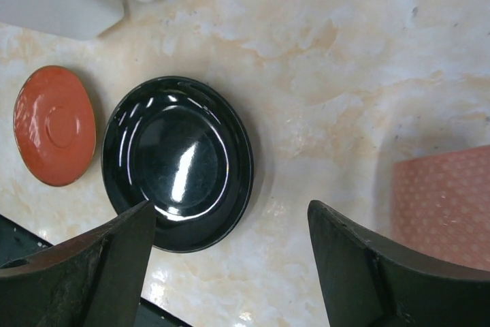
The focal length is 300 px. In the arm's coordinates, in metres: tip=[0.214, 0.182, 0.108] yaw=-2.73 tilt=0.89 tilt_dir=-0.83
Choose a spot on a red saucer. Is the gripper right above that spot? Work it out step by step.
Red saucer: pixel (54, 119)
Where the gripper would land: (277, 186)
Offset right in the image ≈ -0.236 m
Offset up in the image ≈ 0.060 m
Image right, in the arm's axes = (cos(yaw), sin(yaw)) = (cos(-2.73), sin(-2.73)) = (-0.916, -0.400)
Image up, in the arm's axes = (-sin(yaw), cos(yaw)) = (0.400, -0.916)
Move = offset right × image right + offset up × image up = -0.236 × (-0.916, -0.400) + 0.060 × (0.400, -0.916) = (0.240, 0.039) m
Target = tip + move = (0.214, 0.182) + (0.240, 0.039) = (0.454, 0.221) m
Distance to move = √(0.240² + 0.039²) = 0.243 m
Lined up (within 0.02 m)? 0.243 ≥ 0.02, so no
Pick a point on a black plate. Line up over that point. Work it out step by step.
Black plate: pixel (178, 158)
Where the gripper would land: (277, 186)
Offset right in the image ≈ -0.087 m
Offset up in the image ≈ 0.021 m
Image right, in the arm's axes = (cos(yaw), sin(yaw)) = (cos(-2.73), sin(-2.73)) = (-0.916, -0.400)
Image up, in the arm's axes = (-sin(yaw), cos(yaw)) = (0.400, -0.916)
Move = offset right × image right + offset up × image up = -0.087 × (-0.916, -0.400) + 0.021 × (0.400, -0.916) = (0.088, 0.016) m
Target = tip + move = (0.214, 0.182) + (0.088, 0.016) = (0.302, 0.198) m
Distance to move = √(0.088² + 0.016²) = 0.089 m
Lined up before moving (within 0.02 m)? 0.089 ≥ 0.02, so no
